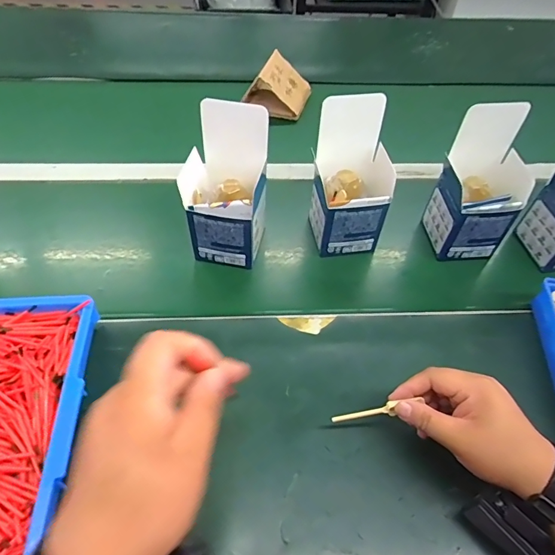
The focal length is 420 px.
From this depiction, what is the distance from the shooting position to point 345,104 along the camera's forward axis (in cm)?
47.3

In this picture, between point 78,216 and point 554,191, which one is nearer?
point 554,191

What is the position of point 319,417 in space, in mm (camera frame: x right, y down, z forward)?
(45, 150, 450)

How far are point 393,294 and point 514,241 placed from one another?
19.1 cm

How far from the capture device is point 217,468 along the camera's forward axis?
39.1 cm

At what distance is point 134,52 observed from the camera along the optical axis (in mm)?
856

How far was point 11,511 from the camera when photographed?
1.162 ft

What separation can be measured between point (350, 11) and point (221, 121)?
1724mm

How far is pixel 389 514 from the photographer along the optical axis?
1.275 ft

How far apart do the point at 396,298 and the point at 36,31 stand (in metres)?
0.864

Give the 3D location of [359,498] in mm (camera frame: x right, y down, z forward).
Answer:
(78, 210, 397)

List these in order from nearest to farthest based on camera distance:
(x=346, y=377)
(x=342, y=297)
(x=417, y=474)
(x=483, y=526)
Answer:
(x=483, y=526) < (x=417, y=474) < (x=346, y=377) < (x=342, y=297)

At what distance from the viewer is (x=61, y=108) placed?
0.817m

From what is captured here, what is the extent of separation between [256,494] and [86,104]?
0.763 meters

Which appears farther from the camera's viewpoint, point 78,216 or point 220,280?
point 78,216

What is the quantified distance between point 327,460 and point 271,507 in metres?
0.072

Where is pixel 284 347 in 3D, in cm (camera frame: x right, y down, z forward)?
(0.9, 8.2, 49.1)

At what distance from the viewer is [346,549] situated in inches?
14.54

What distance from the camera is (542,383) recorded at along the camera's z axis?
0.455 meters

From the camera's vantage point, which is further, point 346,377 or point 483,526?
point 346,377

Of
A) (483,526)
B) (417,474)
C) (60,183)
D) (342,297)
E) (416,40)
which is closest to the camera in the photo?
(483,526)

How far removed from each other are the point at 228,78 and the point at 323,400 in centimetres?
61.9

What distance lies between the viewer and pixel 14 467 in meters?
0.383
